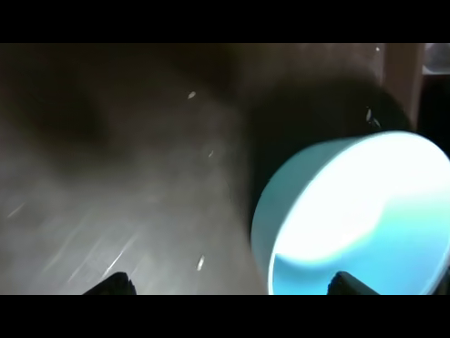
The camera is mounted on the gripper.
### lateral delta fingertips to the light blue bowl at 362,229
Right 0.091 m

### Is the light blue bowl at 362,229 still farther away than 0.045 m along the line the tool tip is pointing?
Yep

